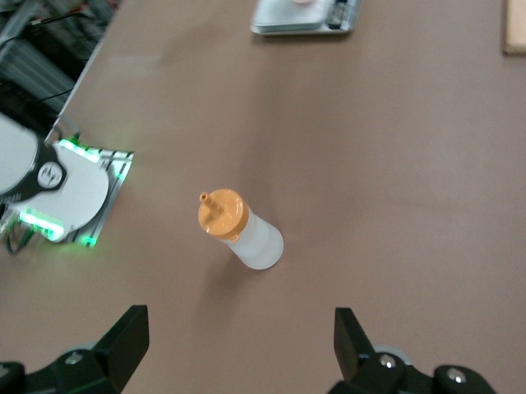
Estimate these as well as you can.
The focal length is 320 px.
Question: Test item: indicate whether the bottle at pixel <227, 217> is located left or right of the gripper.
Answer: left

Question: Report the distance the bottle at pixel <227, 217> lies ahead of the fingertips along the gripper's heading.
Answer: roughly 178 mm

